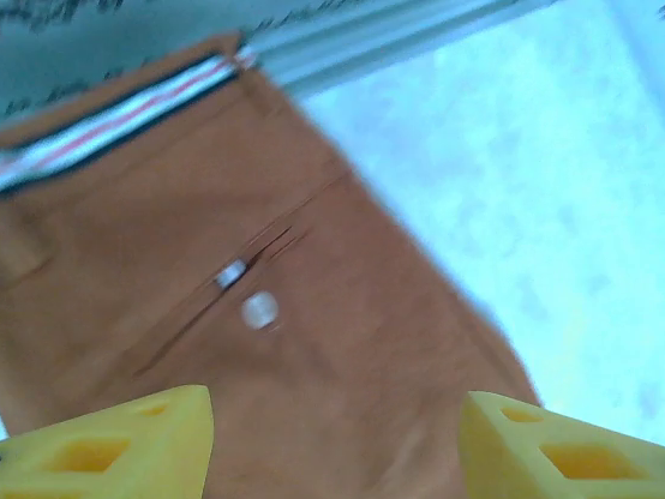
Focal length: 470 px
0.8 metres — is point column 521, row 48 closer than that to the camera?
Yes
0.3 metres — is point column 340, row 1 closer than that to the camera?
No
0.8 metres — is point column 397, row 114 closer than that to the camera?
Yes
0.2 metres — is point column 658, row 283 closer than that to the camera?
No
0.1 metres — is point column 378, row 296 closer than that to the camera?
No
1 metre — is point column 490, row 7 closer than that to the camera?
Yes
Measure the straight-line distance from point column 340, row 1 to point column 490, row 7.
Approximately 0.143 metres
